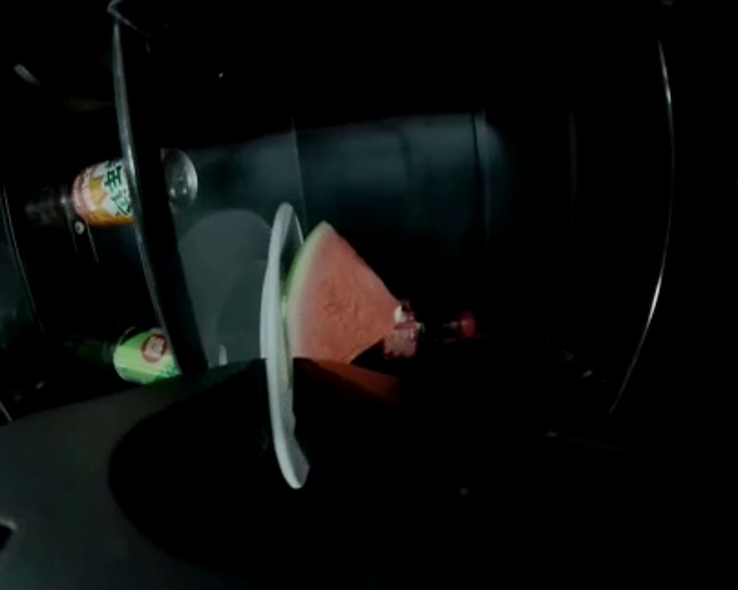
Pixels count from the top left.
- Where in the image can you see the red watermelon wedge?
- (x=344, y=300)
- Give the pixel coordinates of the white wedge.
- No white wedge in view.
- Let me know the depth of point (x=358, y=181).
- Around 27.2 centimetres.
